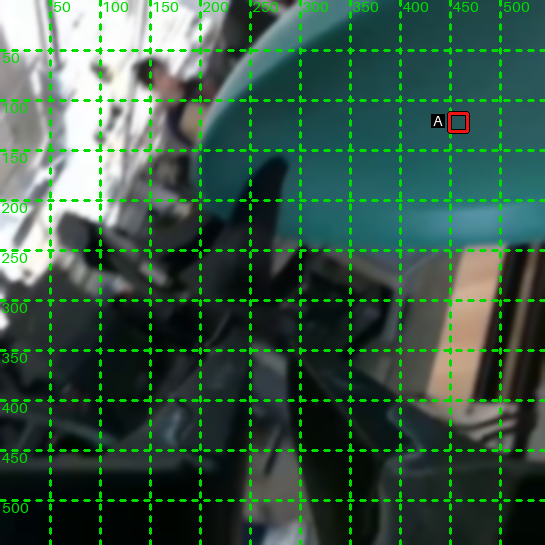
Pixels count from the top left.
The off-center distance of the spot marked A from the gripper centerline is 8 centimetres to the right.
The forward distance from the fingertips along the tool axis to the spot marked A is 10 centimetres.
